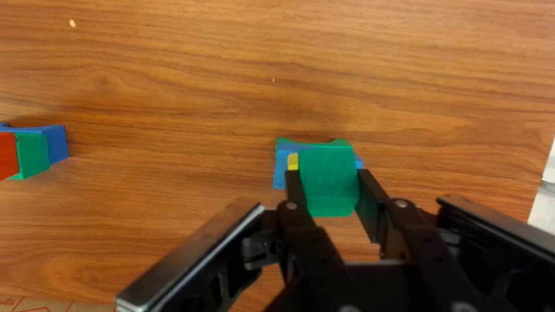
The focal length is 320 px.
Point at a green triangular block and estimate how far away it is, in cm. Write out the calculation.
Pixel: (328, 180)
Opposite edges: (323, 145), (337, 217)
Size in the image = sqrt((337 - 323)**2 + (217 - 145)**2) = 73 px
Actual size ~ 3.8 cm
Distance = focal length * actual size / size in the image = 320 * 3.8 / 73 = 16.7 cm
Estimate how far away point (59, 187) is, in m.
0.291
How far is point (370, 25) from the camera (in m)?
0.244
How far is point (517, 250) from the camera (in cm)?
9.9
